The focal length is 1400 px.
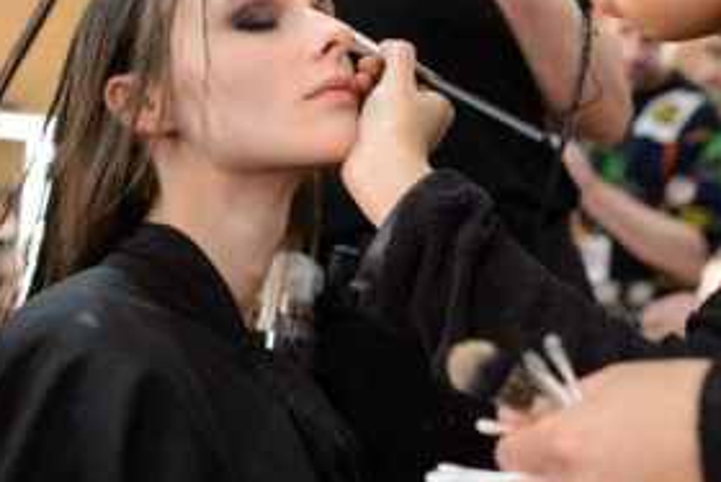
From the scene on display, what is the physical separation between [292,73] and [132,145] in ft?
0.61

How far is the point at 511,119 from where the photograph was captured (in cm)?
127

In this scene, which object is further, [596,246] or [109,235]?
[596,246]

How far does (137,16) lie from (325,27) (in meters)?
0.20

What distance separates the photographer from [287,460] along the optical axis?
1.15 m

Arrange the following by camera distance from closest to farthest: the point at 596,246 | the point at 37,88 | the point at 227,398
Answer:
the point at 227,398 < the point at 37,88 < the point at 596,246

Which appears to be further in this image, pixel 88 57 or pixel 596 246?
pixel 596 246

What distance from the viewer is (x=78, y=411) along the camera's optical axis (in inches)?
40.2

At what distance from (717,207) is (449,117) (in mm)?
1804

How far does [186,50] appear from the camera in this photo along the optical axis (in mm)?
1256

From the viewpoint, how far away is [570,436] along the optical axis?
593 millimetres

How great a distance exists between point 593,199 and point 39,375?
1572mm

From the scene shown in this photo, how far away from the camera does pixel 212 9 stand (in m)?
1.25

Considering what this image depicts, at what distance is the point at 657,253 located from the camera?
97.9 inches

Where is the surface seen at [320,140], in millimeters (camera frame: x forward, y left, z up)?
(1163, 33, 84)

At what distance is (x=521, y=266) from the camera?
884 millimetres

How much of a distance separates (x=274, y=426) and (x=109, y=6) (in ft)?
1.45

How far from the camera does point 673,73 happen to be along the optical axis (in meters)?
3.05

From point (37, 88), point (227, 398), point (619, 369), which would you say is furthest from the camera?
point (37, 88)

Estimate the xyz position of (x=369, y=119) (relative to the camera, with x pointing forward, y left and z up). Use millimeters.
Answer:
(1042, -7, 91)

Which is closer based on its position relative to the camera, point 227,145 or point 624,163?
point 227,145

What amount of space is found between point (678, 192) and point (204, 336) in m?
1.81

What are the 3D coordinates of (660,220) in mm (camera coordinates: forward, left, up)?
(2520, -536, 38)
